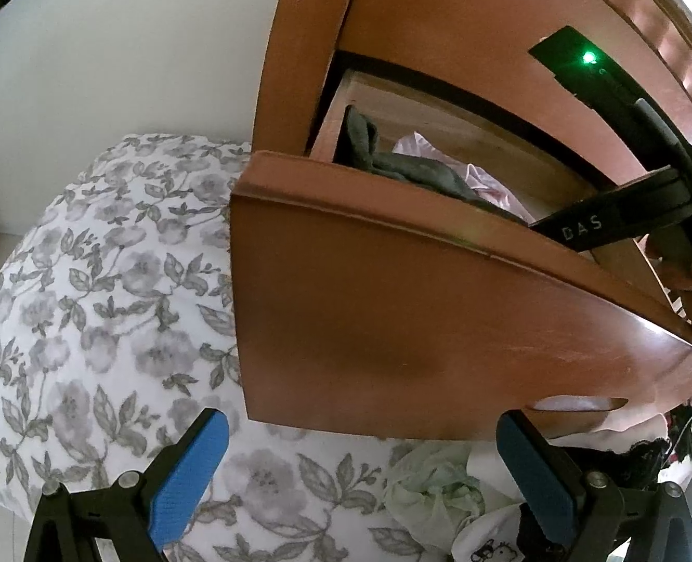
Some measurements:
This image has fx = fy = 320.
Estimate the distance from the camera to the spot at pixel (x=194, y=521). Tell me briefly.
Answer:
Looks like 19.4 cm.
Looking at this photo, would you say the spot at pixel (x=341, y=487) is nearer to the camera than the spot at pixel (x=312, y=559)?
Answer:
No
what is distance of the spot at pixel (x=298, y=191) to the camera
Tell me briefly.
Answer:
Maybe 6.0 cm.
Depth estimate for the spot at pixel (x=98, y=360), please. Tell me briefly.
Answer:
Depth: 26.0 cm.
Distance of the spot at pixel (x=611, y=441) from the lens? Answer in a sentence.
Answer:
Its depth is about 16.0 cm.
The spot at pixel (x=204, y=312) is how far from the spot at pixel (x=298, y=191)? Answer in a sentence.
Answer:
That's roughly 31.5 cm.
